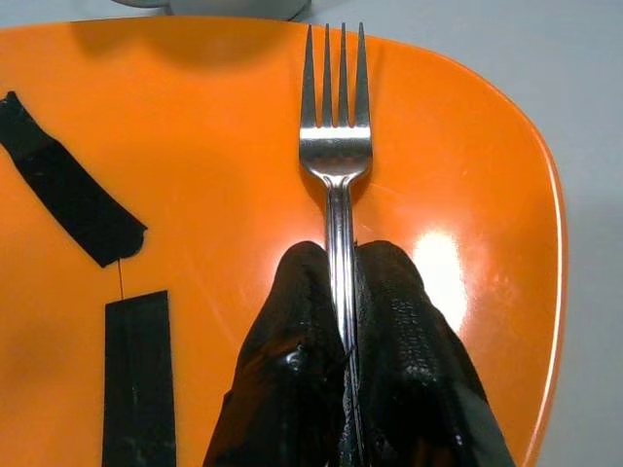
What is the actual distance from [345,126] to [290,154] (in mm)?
19

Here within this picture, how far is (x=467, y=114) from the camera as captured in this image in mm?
124

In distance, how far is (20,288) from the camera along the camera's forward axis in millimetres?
113

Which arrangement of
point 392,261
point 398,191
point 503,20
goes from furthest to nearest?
point 503,20 > point 398,191 > point 392,261

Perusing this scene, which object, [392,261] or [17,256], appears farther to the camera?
[17,256]

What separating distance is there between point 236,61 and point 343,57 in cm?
4.0

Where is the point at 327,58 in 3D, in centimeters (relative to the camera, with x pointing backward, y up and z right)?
(-13.3, 5.8, 0.6)

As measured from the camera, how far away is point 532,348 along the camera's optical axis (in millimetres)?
90

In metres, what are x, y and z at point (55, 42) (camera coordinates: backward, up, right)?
(-0.148, 0.071, -0.096)

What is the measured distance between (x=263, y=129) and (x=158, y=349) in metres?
0.074

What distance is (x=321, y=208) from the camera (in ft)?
0.384

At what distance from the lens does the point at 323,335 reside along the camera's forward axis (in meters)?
0.064

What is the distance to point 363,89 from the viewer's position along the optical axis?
4.91 inches

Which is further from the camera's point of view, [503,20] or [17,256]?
[503,20]

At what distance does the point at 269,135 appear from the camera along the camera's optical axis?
130mm

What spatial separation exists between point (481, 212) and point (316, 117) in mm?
57

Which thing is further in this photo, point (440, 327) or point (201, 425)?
point (201, 425)

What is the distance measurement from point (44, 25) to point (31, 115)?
0.124 ft

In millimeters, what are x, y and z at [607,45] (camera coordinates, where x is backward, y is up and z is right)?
(-159, 74, 118)

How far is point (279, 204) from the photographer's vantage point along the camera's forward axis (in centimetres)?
11.9

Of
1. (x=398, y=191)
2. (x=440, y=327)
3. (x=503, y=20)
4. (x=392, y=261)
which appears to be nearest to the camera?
(x=440, y=327)

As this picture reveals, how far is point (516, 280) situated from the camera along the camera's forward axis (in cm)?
9.9

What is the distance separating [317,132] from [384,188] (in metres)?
0.027
